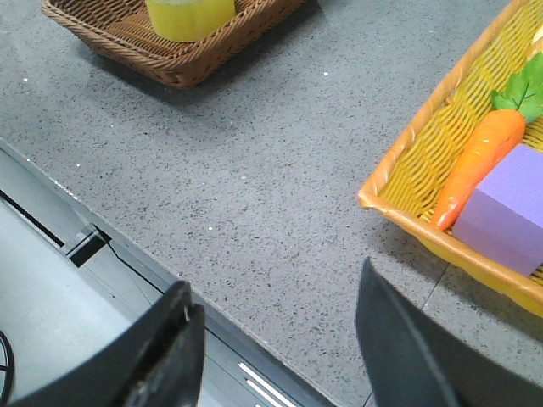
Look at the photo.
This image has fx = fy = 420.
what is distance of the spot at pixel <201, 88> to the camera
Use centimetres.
48.6 cm
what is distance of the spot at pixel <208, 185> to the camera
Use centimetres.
39.5 cm
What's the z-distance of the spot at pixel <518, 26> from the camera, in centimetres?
42.4 cm
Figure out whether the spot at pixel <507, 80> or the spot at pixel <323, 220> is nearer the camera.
The spot at pixel <323, 220>
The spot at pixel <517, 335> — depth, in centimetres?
29.2 cm
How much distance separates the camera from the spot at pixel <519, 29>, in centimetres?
42.5 cm
